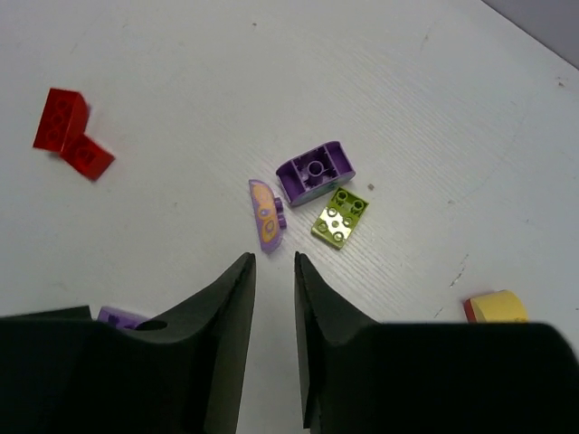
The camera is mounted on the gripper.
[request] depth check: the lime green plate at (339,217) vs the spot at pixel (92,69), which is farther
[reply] The spot at pixel (92,69) lies farther out.
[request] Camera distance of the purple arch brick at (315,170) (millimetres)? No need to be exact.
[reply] I'd estimate 305 mm.
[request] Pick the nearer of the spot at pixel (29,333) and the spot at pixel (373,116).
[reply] That's the spot at pixel (29,333).
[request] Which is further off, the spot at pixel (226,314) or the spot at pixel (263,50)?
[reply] The spot at pixel (263,50) is more distant.
